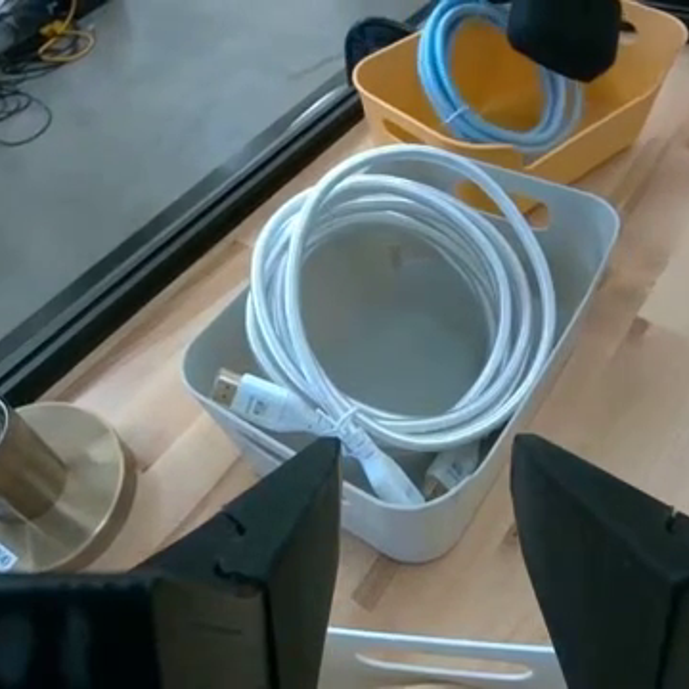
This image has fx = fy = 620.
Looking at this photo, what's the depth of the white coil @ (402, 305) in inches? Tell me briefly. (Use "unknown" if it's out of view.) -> Roughly 15.3 in from the viewpoint.
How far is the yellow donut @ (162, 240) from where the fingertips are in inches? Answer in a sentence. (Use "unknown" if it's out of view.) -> unknown
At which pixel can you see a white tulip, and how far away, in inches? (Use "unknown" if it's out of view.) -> unknown
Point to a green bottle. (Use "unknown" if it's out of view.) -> unknown
